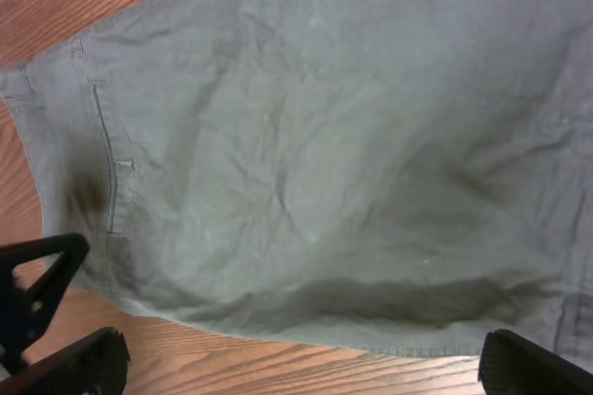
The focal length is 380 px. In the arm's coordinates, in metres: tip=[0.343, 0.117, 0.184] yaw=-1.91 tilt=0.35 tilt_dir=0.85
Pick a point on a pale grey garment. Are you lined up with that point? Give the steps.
Pale grey garment: at (370, 175)
Where the gripper would land: (392, 181)
Gap right in the picture ≈ -0.016 m
Gap up in the picture ≈ 0.003 m
Picture right, in the arm's axes = (cos(yaw), sin(yaw)) = (cos(-1.91), sin(-1.91)) = (-0.333, -0.943)
Picture up, in the arm's axes = (-sin(yaw), cos(yaw)) = (0.943, -0.333)
Move = gap right · picture right + gap up · picture up = -0.016 · (-0.333, -0.943) + 0.003 · (0.943, -0.333) = (0.008, 0.014) m
Target = tip + move = (0.343, 0.117) + (0.008, 0.014) = (0.351, 0.131) m
Distance to move = √(0.008² + 0.014²) = 0.016 m
Lined up (within 0.02 m)? 0.016 < 0.02, so yes
